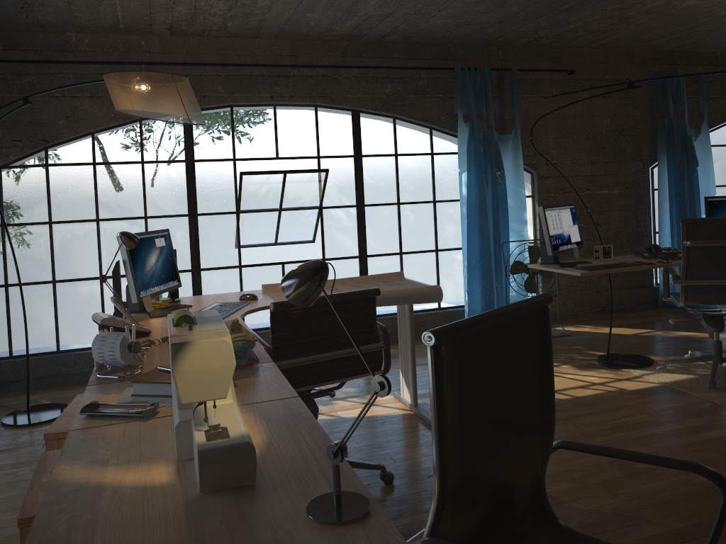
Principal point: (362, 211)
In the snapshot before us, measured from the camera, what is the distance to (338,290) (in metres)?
3.42

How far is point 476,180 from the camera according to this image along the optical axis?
17.5 ft

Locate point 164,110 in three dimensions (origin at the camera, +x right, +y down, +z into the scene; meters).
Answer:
(-0.88, -0.44, 2.75)

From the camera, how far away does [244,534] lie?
959 millimetres

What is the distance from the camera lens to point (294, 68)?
4987mm

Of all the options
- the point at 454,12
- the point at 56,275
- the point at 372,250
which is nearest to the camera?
the point at 454,12

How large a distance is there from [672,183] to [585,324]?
1631 millimetres

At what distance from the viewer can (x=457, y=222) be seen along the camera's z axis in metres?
15.7

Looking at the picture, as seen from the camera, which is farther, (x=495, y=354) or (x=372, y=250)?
(x=372, y=250)

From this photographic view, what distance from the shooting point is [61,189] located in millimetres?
19864

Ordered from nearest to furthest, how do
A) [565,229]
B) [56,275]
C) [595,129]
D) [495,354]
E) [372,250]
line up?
[495,354], [565,229], [595,129], [372,250], [56,275]

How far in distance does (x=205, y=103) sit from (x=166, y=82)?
1.99 meters

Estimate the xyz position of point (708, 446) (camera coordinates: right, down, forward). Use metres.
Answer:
(1.61, 1.09, 2.91)

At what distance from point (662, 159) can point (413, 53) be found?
2.67 meters

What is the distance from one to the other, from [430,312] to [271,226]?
42.5ft

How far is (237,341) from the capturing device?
1933 millimetres

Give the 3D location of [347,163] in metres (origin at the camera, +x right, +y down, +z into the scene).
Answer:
(-0.46, -1.37, 18.07)

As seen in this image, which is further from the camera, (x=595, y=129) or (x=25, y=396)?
(x=595, y=129)

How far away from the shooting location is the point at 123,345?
1.86 m

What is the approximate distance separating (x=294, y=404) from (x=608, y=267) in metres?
2.74

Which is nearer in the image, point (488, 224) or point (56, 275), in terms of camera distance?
point (488, 224)

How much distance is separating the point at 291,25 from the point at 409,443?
9.83 feet

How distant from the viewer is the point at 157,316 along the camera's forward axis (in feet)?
9.39
